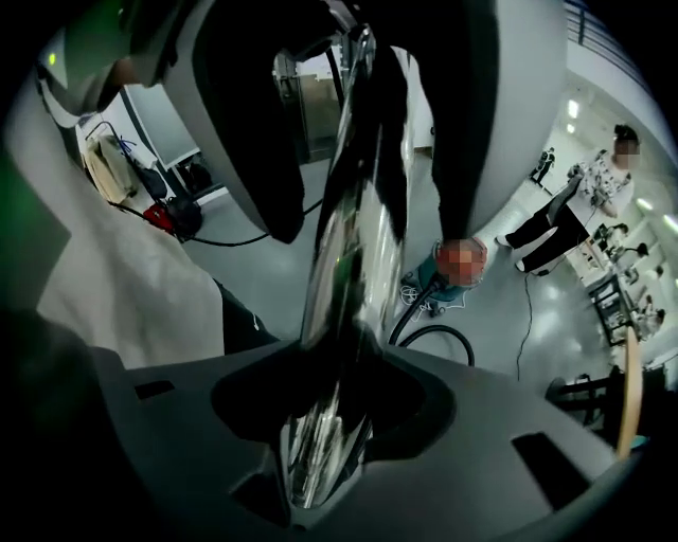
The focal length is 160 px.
range to the spot at pixel (452, 324): 2.9 feet.
distance from the spot at pixel (418, 140) to the spot at pixel (452, 324): 9.5 feet.
the spot at pixel (316, 166) vs the spot at pixel (442, 271) nearer: The spot at pixel (442, 271).
